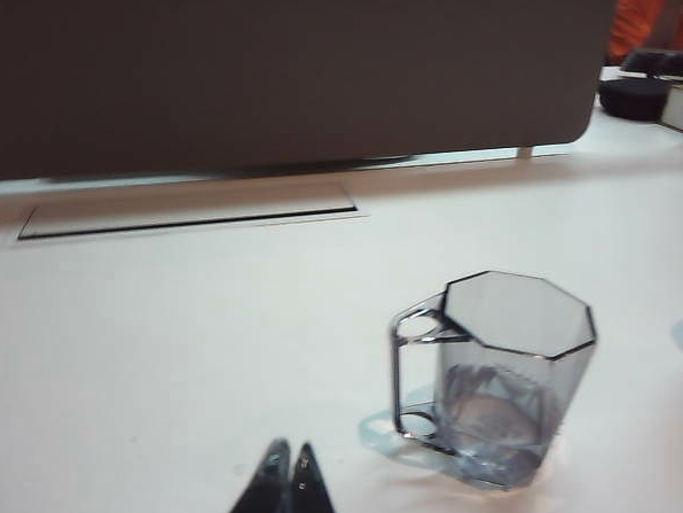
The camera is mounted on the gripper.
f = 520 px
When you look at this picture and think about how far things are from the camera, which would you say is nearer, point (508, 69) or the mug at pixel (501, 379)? the mug at pixel (501, 379)
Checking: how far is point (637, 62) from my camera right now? 1.391 metres
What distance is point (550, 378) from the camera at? 0.253 metres
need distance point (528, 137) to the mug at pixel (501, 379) 0.624 metres
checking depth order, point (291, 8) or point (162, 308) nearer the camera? point (162, 308)
